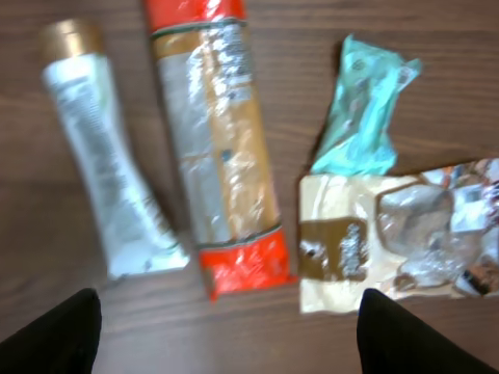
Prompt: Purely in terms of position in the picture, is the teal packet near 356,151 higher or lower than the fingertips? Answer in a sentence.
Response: The teal packet near 356,151 is higher in the picture.

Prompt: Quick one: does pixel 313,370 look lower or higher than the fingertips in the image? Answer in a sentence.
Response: Pixel 313,370 is lower in the image.

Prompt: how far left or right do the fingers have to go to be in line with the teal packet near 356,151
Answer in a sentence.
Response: I need to move sideways to line up with the teal packet near 356,151, and the move is 0.12 metres to the right.

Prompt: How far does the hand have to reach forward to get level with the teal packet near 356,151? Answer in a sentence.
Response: The teal packet near 356,151 lies ahead of the gripper tips, along the gripper axis, by 0.23 metres.

